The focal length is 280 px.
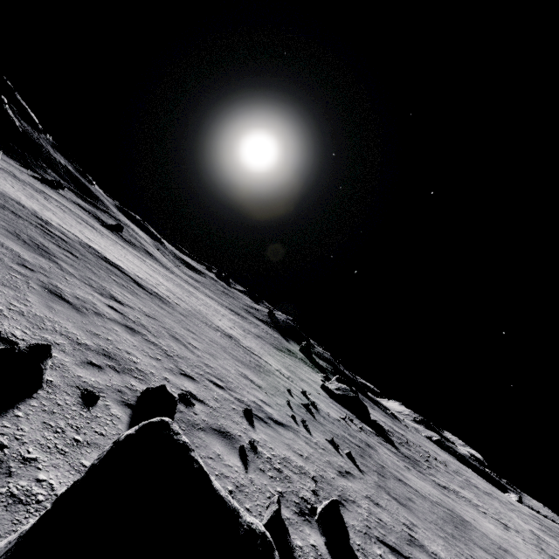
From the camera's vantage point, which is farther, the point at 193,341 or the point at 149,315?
the point at 193,341

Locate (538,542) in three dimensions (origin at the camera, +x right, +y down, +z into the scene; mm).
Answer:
(21354, 21714, 23047)

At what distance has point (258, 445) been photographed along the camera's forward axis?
20.1 feet

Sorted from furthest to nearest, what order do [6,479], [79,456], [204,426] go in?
[204,426], [79,456], [6,479]

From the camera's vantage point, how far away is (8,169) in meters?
27.0

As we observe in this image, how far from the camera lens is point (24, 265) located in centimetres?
689

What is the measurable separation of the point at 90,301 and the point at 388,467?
1467 cm

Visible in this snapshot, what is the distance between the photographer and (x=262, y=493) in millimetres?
4562

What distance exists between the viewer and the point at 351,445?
41.8ft

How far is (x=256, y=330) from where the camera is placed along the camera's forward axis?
5056 cm

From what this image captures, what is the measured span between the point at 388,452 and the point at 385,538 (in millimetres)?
15380

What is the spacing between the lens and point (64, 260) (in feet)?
32.1

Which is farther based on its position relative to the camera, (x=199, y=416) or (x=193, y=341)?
(x=193, y=341)

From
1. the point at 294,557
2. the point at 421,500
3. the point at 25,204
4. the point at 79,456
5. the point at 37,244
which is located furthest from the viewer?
the point at 25,204

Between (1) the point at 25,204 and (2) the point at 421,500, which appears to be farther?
(1) the point at 25,204

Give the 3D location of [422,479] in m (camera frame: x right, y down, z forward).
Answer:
(8.93, 12.53, 17.47)

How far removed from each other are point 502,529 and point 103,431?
89.9 ft

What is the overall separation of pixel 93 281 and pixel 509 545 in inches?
972

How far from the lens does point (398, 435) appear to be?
36.1 metres

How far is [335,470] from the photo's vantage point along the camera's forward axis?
8047mm

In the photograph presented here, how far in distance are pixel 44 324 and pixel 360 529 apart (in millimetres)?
7201

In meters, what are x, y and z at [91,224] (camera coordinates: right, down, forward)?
(-19.70, -5.71, 29.25)

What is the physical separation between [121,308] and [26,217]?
312 inches
